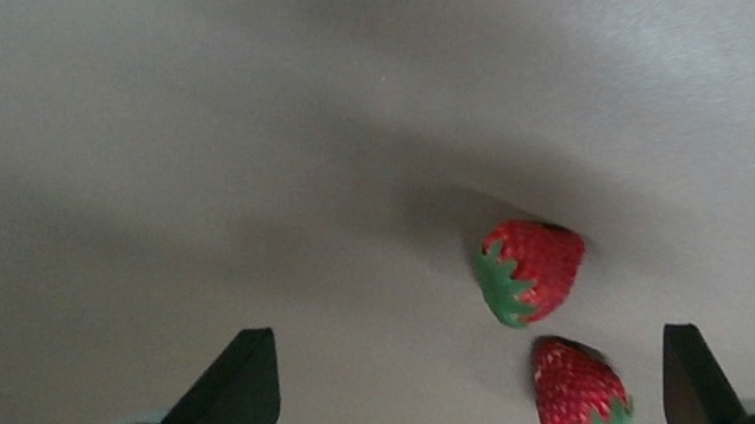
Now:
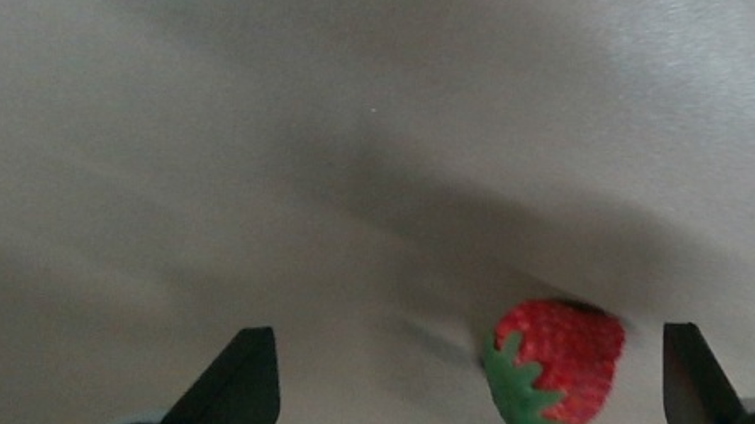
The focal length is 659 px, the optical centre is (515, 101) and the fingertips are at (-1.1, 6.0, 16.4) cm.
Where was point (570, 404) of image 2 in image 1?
[540, 291]
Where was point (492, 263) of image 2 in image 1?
[481, 193]
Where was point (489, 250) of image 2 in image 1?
[478, 183]
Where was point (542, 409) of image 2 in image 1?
[518, 294]
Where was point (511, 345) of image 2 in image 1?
[494, 250]
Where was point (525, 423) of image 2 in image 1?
[506, 306]
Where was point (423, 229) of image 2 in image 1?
[425, 169]
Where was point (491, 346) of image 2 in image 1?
[479, 252]
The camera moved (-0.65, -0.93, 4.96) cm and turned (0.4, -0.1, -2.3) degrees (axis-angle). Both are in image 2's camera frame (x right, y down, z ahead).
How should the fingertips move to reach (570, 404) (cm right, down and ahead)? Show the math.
In image 1: (540, 291)
Lens distortion: small
Without the rotation = (540, 291) rotated by (-0.4, 0.1, 2.3) degrees = (533, 297)
Parallax in y = 297 - 404 = -107 px
Pixels from centre = 297 - 101 = 196 px
Depth = (focal length · move down - pixels from centre · move ahead) / parallax = (659 · (-0.93) - 196 · 4.96) / (-107) = (-612.87 - 972.16) / (-107) = -1585.03 / (-107) = 14.8 cm
Right of the camera = (x - centre x) · depth / focal length = (570 - 515) · 14.8 / 659 = 1.2 cm
Down from the camera = (y - centre y) · depth / focal length = (404 - 101) · 14.8 / 659 = 6.8 cm
From the fingertips = (right, down, depth) - fingertips = (1.2, 6.8, 14.8) - (-1.1, 6.0, 16.4) = (2.3, 0.8, -1.6) cm
Is that point where the fingertips would close? maybe
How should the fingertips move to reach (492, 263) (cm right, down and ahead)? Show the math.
In image 1: (481, 193)
Lens distortion: small
Without the rotation = (481, 193) rotated by (-0.4, 0.1, 2.3) degrees = (478, 196)
Parallax in y = 196 - 263 = -67 px
Pixels from centre = 196 - 101 = 95 px
Depth = (focal length · move down - pixels from centre · move ahead) / parallax = (659 · (-0.93) - 95 · 4.96) / (-67) = (-612.87 - 471.2) / (-67) = -1084.07 / (-67) = 16.2 cm
Right of the camera = (x - centre x) · depth / focal length = (492 - 515) · 16.2 / 659 = -0.6 cm
Down from the camera = (y - centre y) · depth / focal length = (263 - 101) · 16.2 / 659 = 4.0 cm
From the fingertips = (right, down, depth) - fingertips = (-0.6, 4.0, 16.2) - (-1.1, 6.0, 16.4) = (0.5, -2.0, -0.2) cm
Is that point where the fingertips would close? no
